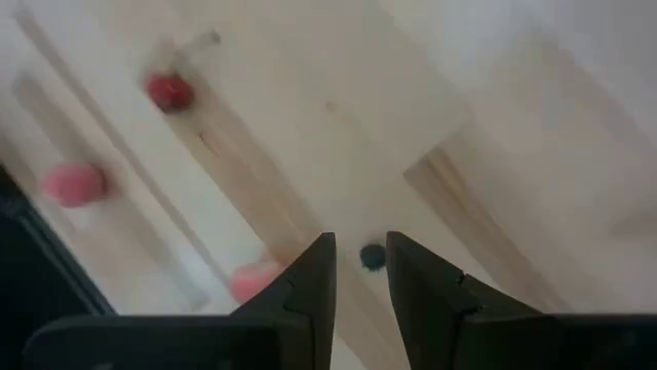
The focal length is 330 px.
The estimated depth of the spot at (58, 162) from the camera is 23.9cm.
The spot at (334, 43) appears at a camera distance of 16.7cm.
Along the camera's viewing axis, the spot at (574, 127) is 14.5cm out.
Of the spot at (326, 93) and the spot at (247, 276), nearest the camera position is the spot at (326, 93).
